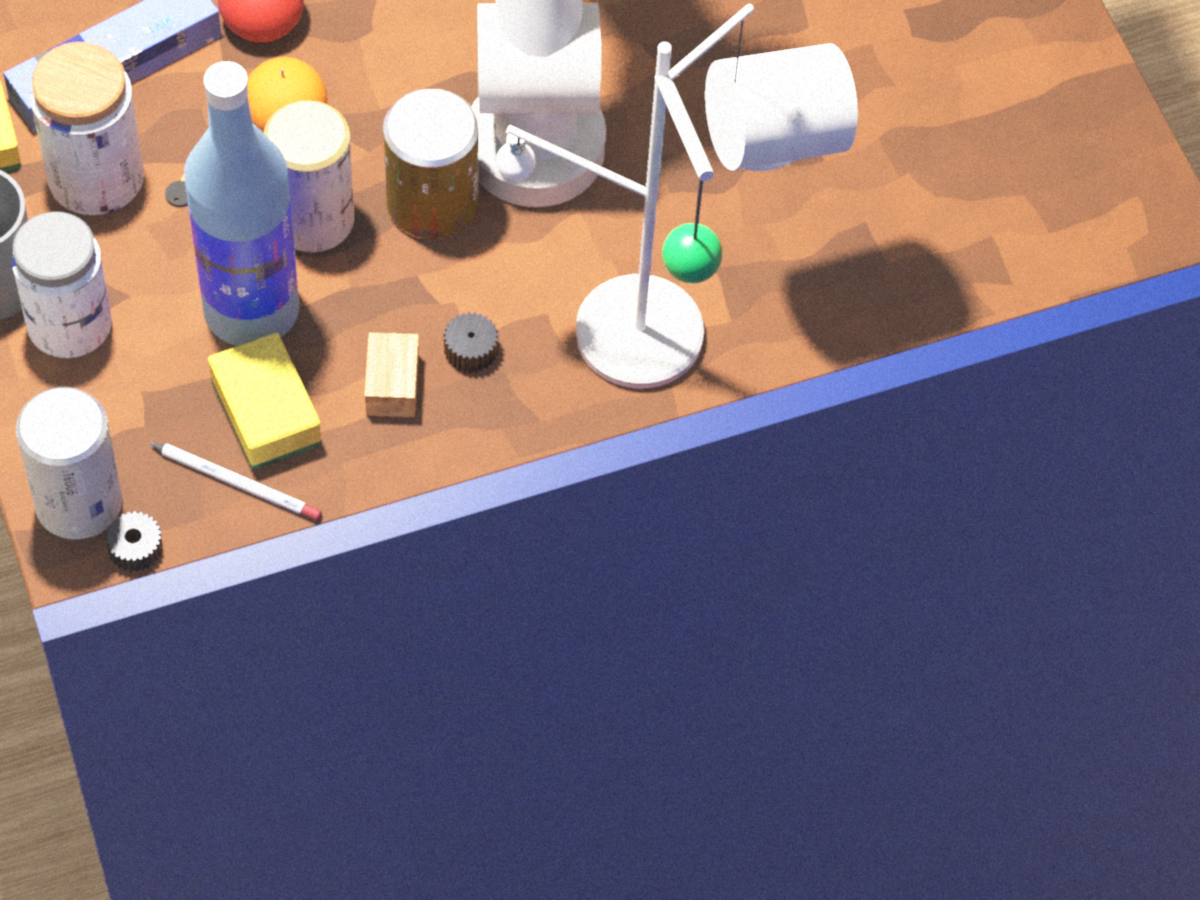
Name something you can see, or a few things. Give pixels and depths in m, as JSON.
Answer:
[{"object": "block", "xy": [391, 375], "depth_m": 2.439}, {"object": "mug", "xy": [781, 107], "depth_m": 2.314}]

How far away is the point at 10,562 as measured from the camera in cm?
339.0

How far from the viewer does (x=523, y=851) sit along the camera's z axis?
2193 mm

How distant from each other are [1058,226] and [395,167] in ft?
1.775

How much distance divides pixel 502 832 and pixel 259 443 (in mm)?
411

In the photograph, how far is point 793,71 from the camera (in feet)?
7.623

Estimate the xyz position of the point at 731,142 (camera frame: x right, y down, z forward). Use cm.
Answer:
(9.7, -22.7, 234.1)

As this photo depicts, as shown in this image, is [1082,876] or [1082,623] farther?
[1082,876]

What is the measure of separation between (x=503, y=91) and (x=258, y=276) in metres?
0.238

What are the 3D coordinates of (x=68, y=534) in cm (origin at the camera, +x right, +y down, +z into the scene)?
(-40.0, 6.4, 238.1)

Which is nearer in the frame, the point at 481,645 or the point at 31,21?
the point at 481,645

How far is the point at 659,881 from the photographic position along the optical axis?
233.9cm

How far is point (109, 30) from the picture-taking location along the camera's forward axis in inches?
101.71

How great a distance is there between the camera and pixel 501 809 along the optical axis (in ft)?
6.935

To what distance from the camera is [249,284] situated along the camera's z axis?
2404 millimetres

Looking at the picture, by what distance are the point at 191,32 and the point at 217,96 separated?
38.2cm

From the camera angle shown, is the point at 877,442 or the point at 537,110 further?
the point at 537,110

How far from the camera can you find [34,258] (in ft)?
7.800
